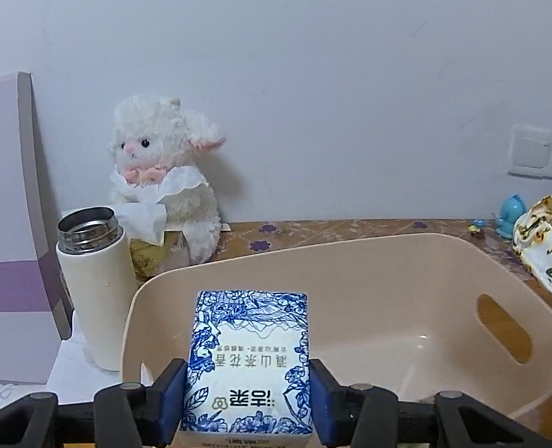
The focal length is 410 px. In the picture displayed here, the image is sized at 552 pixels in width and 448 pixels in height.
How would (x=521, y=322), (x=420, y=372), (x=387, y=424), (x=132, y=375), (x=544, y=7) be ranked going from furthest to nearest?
(x=544, y=7), (x=420, y=372), (x=521, y=322), (x=132, y=375), (x=387, y=424)

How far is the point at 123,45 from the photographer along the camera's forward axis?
531mm

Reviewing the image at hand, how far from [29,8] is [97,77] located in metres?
0.17

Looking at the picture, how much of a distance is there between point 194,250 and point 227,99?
228 mm

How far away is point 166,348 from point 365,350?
19.3 centimetres

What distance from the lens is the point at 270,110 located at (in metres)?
0.59

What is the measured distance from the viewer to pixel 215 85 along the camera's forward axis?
22.38 inches

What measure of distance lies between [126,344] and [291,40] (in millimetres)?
475

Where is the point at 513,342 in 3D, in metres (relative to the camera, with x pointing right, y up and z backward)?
(0.269, -0.123, -0.388)

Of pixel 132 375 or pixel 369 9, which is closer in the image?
pixel 132 375

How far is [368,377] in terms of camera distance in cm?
35.4

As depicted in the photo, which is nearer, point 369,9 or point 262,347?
point 262,347

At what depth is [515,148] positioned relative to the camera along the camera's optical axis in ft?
2.04

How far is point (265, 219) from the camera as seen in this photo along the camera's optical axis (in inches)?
26.11

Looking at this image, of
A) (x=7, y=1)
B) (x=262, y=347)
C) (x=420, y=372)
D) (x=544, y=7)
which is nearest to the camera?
(x=262, y=347)

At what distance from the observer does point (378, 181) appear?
0.64 metres

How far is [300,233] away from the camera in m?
0.62

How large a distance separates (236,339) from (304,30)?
513 mm

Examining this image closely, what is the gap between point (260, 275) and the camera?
33.5 centimetres

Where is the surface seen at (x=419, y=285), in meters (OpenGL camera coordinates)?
(0.140, -0.057, -0.377)

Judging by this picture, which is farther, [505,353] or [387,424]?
[505,353]

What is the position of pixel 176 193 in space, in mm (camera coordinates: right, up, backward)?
(-120, 38, -489)

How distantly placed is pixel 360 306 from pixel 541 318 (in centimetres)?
16.9
